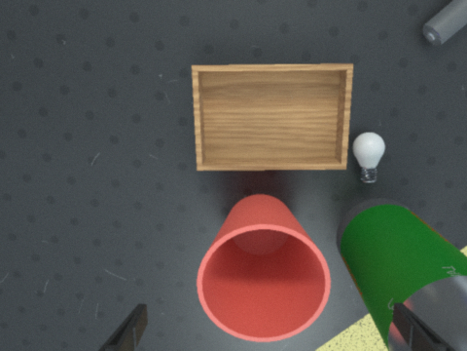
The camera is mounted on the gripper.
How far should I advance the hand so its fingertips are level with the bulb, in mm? Roughly 118 mm.
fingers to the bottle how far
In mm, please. Roughly 87 mm.
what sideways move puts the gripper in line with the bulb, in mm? 80 mm right.
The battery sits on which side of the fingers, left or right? Right.
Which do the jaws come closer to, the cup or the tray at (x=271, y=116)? The cup.
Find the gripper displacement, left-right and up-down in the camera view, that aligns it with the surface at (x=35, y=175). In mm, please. 183 mm left, 30 mm up.
